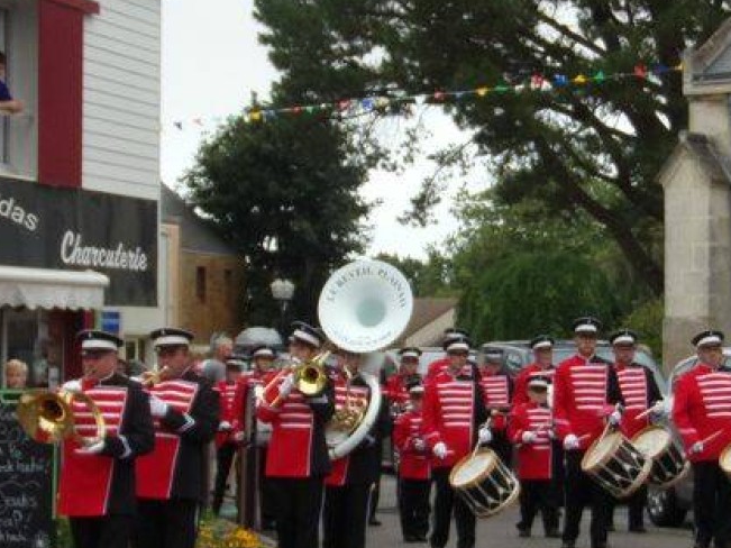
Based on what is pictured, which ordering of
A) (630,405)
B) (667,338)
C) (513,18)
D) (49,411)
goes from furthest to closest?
1. (513,18)
2. (667,338)
3. (630,405)
4. (49,411)

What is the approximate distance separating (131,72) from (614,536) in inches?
241

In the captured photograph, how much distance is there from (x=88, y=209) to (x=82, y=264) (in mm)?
512

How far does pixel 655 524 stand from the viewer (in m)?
21.2

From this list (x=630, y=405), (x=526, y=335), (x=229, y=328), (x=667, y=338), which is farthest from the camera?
(x=229, y=328)

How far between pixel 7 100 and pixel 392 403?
15.8 feet

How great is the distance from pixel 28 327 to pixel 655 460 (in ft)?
18.4

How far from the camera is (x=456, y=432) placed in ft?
61.7

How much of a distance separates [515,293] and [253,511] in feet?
101

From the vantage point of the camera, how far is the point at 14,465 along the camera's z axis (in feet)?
45.7

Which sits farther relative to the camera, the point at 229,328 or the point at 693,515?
the point at 229,328

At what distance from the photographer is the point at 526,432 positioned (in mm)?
18814

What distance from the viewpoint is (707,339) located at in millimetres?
17876

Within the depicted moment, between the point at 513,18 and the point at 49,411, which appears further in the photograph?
the point at 513,18

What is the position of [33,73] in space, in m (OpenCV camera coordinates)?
(-2.88, -1.74, 19.20)

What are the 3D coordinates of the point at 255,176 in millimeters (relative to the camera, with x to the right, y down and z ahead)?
(-2976, -2630, 59772)

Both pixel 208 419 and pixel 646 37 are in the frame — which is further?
pixel 646 37

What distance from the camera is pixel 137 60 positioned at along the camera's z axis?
67.1 feet

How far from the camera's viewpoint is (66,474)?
1212 cm

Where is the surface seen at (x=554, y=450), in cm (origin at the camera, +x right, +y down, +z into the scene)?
(170, 159, 1980)

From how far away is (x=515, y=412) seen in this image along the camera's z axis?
1913 cm

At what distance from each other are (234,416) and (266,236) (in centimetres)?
4286

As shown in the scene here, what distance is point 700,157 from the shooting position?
105 ft
